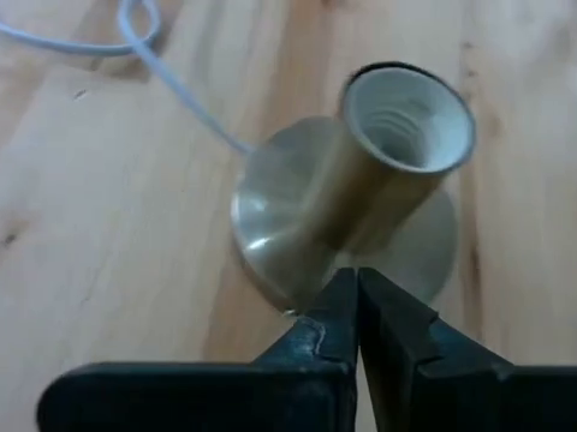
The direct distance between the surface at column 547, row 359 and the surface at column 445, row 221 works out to 8.1 centimetres.
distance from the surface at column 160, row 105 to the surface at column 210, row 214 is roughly 6.9 centimetres
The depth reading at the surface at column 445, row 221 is 18.9 centimetres.
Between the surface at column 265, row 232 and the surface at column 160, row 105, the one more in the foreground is the surface at column 265, row 232.
